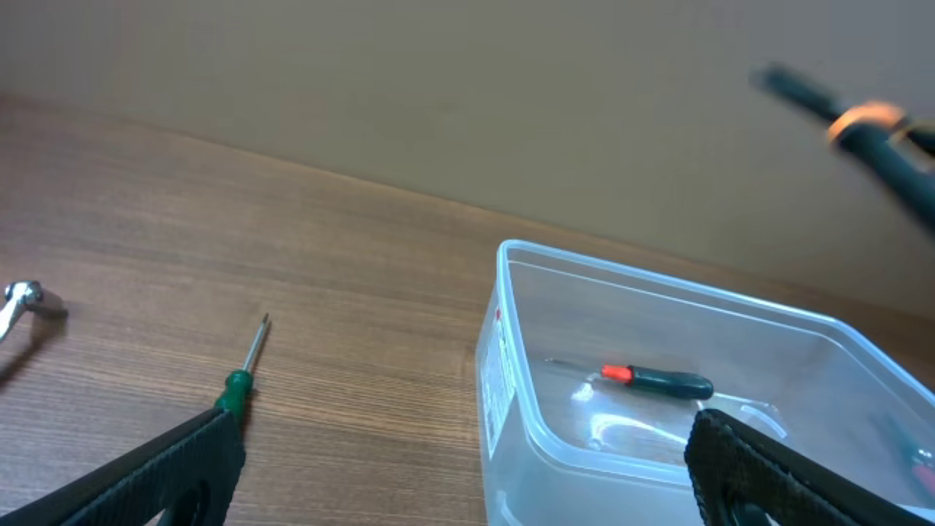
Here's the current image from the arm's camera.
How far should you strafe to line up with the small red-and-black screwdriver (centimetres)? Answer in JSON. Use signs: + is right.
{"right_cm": 15.3}
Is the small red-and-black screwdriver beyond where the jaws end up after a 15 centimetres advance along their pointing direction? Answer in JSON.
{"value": true}
